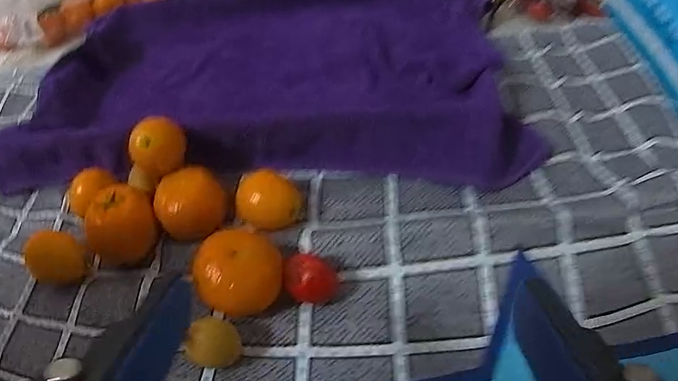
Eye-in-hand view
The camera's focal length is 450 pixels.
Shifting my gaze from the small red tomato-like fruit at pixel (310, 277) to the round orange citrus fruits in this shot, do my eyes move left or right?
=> left
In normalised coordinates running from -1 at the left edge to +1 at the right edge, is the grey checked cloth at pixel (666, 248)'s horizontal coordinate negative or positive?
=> positive
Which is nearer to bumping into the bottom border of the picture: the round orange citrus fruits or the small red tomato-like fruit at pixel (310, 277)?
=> the small red tomato-like fruit
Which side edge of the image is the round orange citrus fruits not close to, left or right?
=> right
